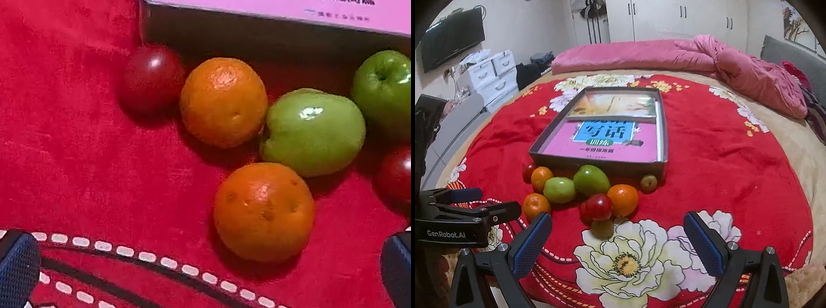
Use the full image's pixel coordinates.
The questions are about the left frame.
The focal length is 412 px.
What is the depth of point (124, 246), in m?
0.153
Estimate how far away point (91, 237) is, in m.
0.152
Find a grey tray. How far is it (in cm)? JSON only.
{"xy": [323, 43], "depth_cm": 18.9}
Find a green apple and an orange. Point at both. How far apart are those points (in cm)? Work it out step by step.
Green apple: pixel (313, 131), depth ≈ 16.6 cm
Orange: pixel (264, 211), depth ≈ 14.7 cm
Offset in the image plane ≈ 3.6 cm
Depth offset = 16.6 - 14.7 = 1.9 cm
Straight-line distance = √(offset in the image plane² + depth offset²) = √(3.6² + 1.9²) = 4.1 cm
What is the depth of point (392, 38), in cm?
18.6
